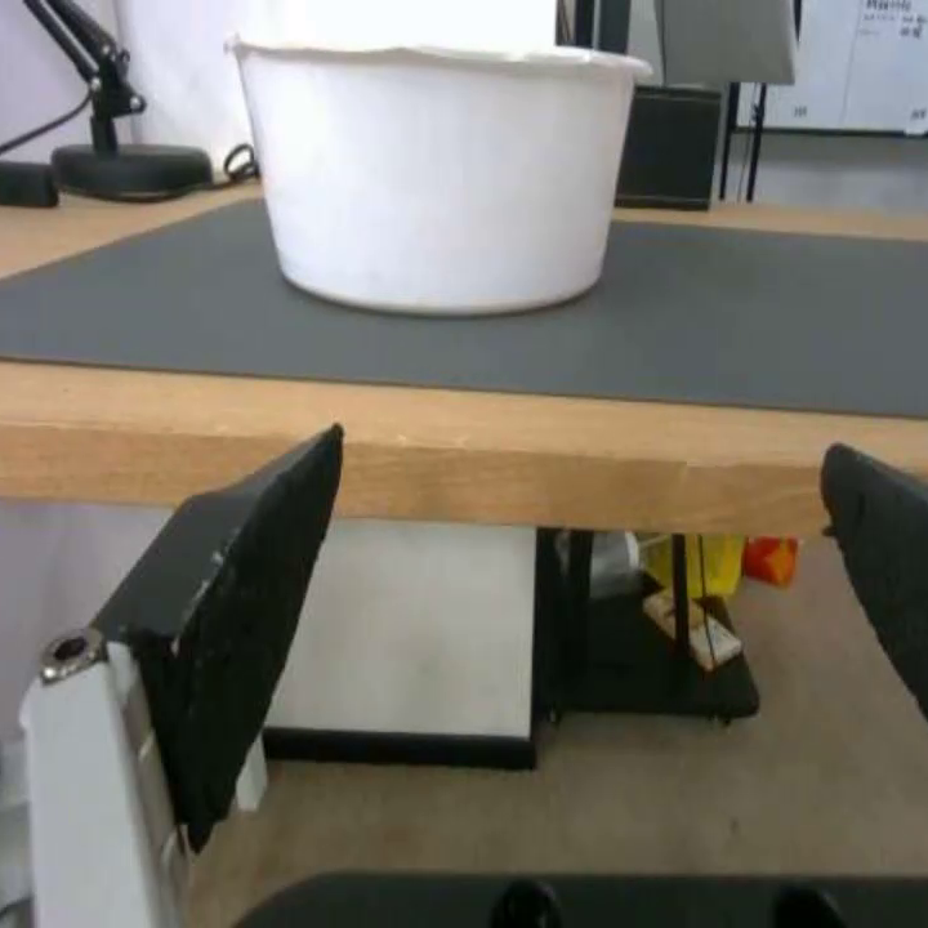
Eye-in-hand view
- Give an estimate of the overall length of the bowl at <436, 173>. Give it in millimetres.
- It measures roughly 186 millimetres.
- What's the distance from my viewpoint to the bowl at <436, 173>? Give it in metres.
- Roughly 0.286 metres from the viewpoint.
